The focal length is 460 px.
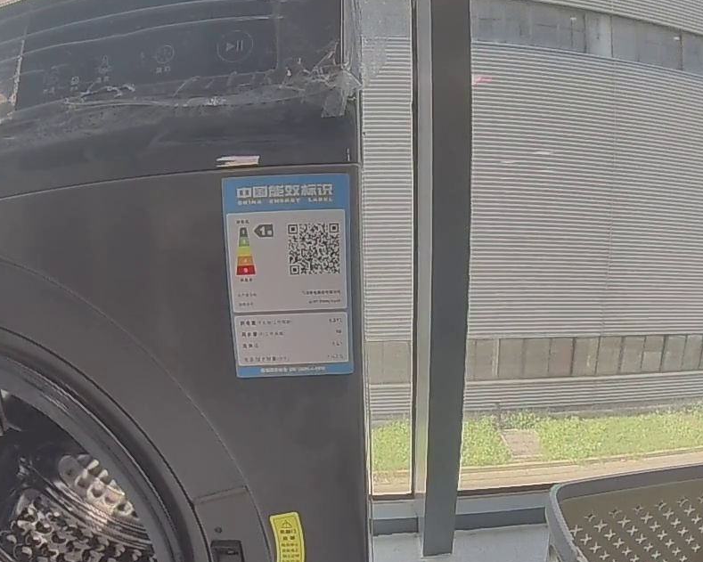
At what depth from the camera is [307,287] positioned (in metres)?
0.255

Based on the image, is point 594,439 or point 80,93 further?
point 594,439

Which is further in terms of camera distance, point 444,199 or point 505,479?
point 505,479

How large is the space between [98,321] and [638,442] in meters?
1.210

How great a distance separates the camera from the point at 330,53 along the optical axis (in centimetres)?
23.0

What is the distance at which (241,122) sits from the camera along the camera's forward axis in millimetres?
238

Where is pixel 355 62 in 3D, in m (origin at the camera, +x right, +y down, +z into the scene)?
(0.001, -0.114, 0.236)

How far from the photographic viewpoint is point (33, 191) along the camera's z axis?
0.245m

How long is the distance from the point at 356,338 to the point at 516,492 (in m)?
0.978

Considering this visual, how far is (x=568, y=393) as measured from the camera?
0.983 meters

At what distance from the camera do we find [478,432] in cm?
99.4

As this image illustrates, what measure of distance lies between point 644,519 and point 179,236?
0.709 m

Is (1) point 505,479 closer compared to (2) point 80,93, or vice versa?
(2) point 80,93

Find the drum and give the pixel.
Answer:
(23, 487)

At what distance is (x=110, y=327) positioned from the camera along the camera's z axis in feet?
0.857

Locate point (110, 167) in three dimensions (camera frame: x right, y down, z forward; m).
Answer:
(-0.133, -0.065, 0.243)

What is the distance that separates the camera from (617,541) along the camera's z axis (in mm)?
552

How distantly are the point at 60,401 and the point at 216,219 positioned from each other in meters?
0.164
